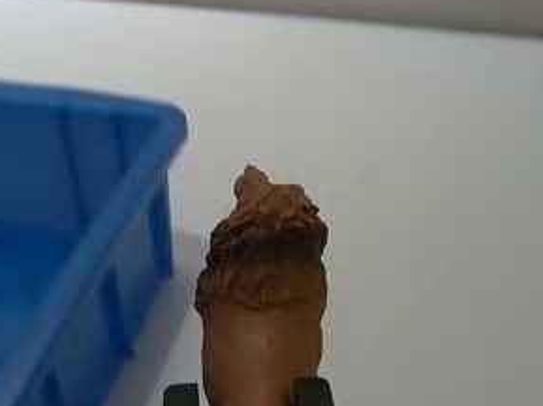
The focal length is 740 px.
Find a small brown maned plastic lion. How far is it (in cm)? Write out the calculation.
Location: (260, 290)
Edges: (203, 360), (318, 363)
Size in the image = √((318 - 203)² + (363 - 360)²) = 115 px
Physical size ≈ 2.7 cm
Depth = focal length · physical size / size in the image = 740 · 2.7 / 115 = 17.4 cm
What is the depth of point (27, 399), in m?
0.192
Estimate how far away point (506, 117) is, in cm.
40.1
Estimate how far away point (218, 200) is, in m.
0.359
